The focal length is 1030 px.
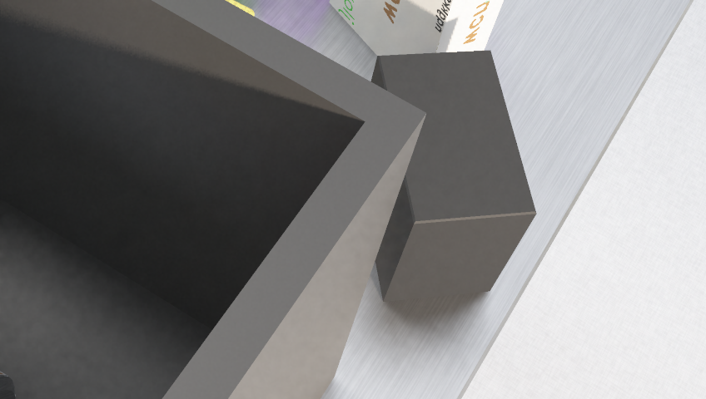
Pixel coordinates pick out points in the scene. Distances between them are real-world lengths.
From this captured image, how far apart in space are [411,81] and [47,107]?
16.4 cm

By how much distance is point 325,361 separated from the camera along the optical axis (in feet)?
1.343

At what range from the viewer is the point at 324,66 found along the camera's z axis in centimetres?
29.8

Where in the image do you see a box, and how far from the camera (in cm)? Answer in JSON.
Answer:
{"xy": [453, 179], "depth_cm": 44.9}

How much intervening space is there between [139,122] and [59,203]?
0.120 meters

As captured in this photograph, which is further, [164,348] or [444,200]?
[164,348]

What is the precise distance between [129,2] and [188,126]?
53mm

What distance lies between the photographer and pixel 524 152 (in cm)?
56.2

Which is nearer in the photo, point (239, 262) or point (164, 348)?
point (239, 262)

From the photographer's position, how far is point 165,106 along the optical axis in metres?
0.345

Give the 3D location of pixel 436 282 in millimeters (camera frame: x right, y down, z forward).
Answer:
(40, 40, 495)

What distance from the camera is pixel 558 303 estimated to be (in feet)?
4.690

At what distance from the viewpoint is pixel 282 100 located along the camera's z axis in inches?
12.00

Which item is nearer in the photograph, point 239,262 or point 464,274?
point 239,262

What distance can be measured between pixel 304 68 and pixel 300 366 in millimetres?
104

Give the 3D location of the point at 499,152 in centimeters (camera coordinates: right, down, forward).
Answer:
(6.5, -2.1, 45.9)

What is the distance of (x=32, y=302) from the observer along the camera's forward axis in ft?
1.571

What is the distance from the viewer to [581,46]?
1.987 feet
